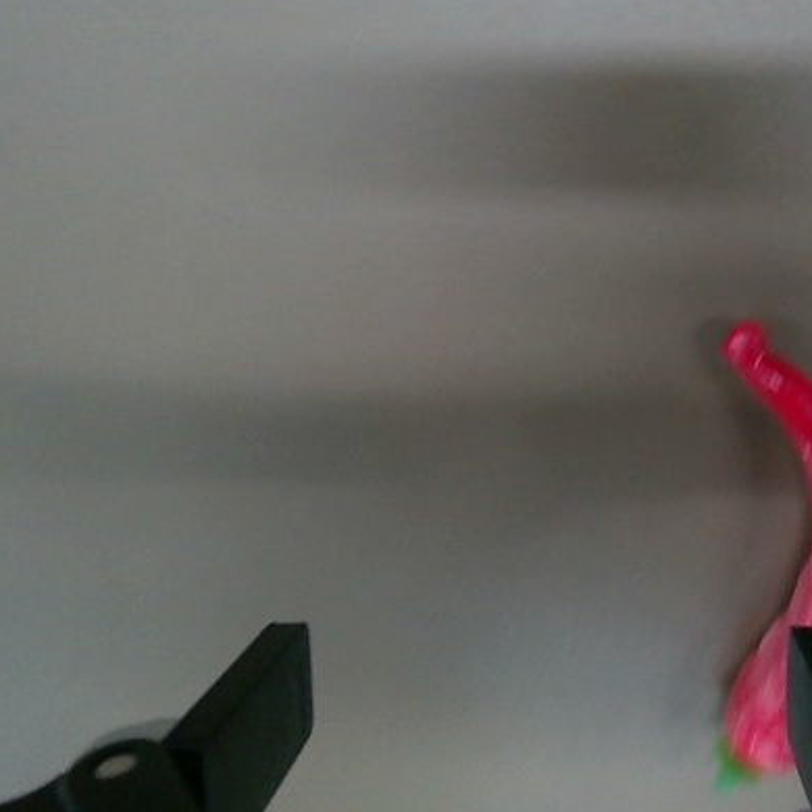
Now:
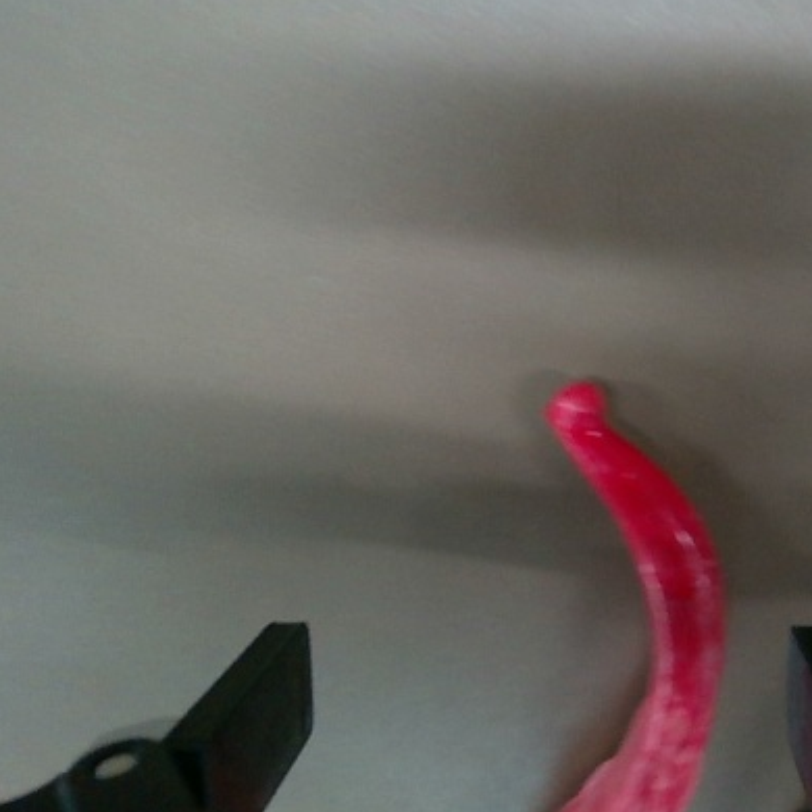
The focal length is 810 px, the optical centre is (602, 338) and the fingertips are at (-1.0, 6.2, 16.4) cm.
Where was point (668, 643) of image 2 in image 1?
out of view
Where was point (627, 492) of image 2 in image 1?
[790, 403]
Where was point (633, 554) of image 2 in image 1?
[798, 451]
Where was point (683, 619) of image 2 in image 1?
out of view
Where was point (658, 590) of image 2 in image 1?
out of view
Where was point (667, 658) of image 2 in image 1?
out of view
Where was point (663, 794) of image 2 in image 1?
out of view
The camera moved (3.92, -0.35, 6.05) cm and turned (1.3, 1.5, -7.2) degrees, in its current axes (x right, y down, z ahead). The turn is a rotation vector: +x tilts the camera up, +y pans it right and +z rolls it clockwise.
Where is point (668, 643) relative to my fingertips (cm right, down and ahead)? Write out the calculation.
Same point in image 1: out of view, so can't triangulate
Estimated depth ≈ 18.2 cm
Right of the camera = (x − centre x) × depth / focal length = (668 − 602) × 18.2 / 810 = 1.5 cm
Down from the camera = (y − centre y) × depth / focal length = (643 − 338) × 18.2 / 810 = 6.9 cm
Offset = (right, down, depth) − fingertips = (1.5, 6.9, 18.2) − (-1.0, 6.2, 16.4) = (2.5, 0.7, 1.8) cm
Would the fingertips close on that exact spot? no
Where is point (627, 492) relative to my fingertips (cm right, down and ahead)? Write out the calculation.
Same point in image 1: (790, 403)
Lens distortion: small
Corrected for the turn = (790, 403) rotated by (-1.3, -1.5, 7.2) degrees = (758, 443)
Disparity in x = 758 − 627 = 131 px
Pixels from centre = 758 − 602 = 156 px
Depth = (focal length × move right − pixels from centre × move ahead) / disparity = (810 × 3.92 − 156 × 6.05) / 131 = (3175.2 − 943.8) / 131 = 2231.4 / 131 = 17.0 cm
Right of the camera = (x − centre x) × depth / focal length = (627 − 602) × 17.0 / 810 = 0.5 cm
Down from the camera = (y − centre y) × depth / focal length = (492 − 338) × 17.0 / 810 = 3.2 cm
Offset = (right, down, depth) − fingertips = (0.5, 3.2, 17.0) − (-1.0, 6.2, 16.4) = (1.5, -3.0, 0.6) cm
Would the fingertips close on that exact spot? no
